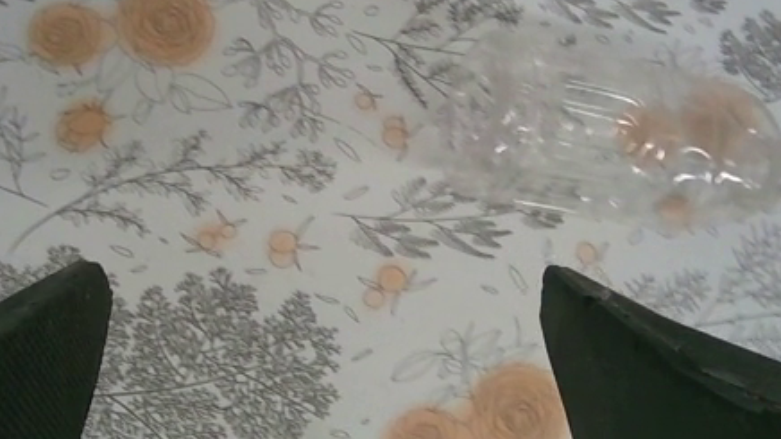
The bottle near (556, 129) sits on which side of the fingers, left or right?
right

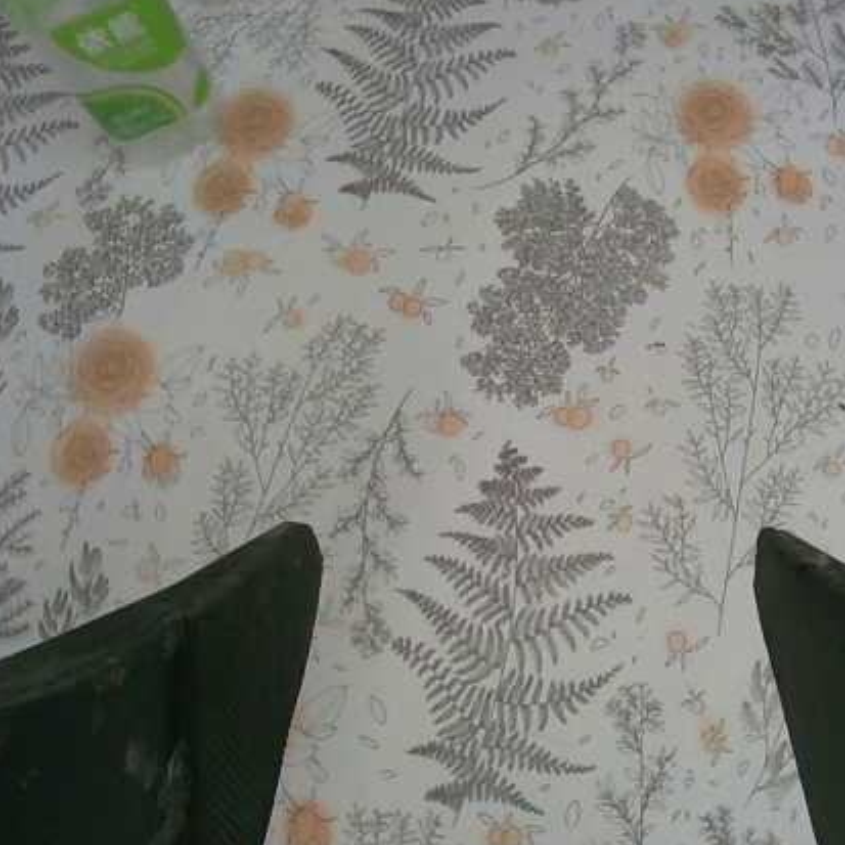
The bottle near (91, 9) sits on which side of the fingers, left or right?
left

